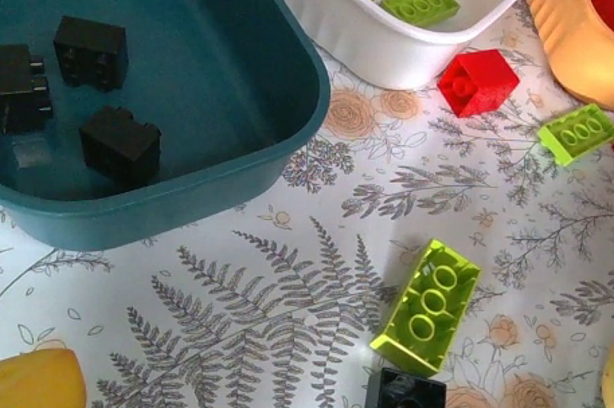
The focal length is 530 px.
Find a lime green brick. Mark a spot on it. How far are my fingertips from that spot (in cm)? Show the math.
Where the fingertips would meet: at (342, 370), depth ~ 9.4 cm
Lime green brick: at (586, 128), depth ~ 38.0 cm
Ahead = object depth - fingertip depth = 38.0 - 9.4 = 28.6 cm
Right of the fingertips ~ 18.3 cm
Down from the fingertips ~ -7.2 cm
Total distance = sqrt(ahead**2 + right**2 + down**2) = sqrt(28.6**2 + 18.3**2 + (-7.2)**2) = 34.7 cm
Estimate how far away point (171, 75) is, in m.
0.31
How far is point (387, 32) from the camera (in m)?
0.31
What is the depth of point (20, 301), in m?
0.23
